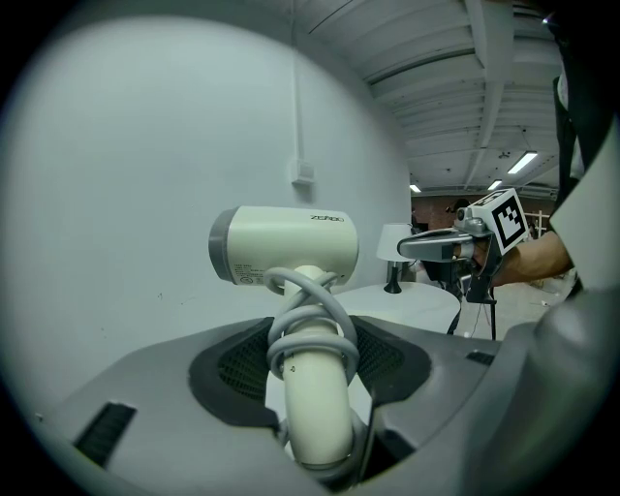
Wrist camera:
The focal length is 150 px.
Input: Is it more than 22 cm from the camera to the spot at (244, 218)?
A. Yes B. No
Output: B. No
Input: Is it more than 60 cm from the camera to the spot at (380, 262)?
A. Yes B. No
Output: A. Yes
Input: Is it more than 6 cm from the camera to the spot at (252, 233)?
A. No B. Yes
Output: B. Yes
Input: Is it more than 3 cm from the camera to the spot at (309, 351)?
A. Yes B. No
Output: A. Yes
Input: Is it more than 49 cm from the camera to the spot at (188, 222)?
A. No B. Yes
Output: A. No
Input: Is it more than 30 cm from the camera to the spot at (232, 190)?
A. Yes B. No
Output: A. Yes
